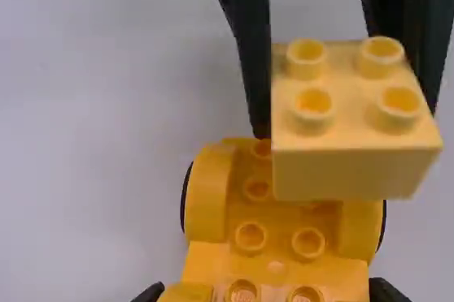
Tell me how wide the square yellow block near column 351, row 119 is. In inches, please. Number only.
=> 1.2
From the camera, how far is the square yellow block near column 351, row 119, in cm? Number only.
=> 6.3
